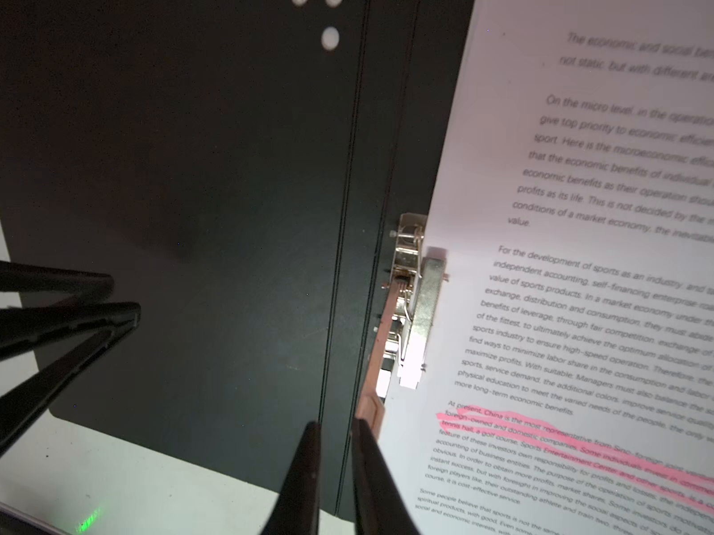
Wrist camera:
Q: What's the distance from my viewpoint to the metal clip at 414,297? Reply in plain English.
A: That's 15.7 cm.
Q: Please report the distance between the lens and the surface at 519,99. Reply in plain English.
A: The camera is 12.5 cm from the surface at 519,99.
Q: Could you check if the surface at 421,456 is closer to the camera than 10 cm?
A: no
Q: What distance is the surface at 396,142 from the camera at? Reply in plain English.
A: Somewhere near 13.6 cm.
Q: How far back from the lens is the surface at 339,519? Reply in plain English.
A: Estimated at 22.0 cm.
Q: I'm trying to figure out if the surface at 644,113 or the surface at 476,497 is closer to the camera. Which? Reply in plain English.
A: The surface at 644,113, it seems.
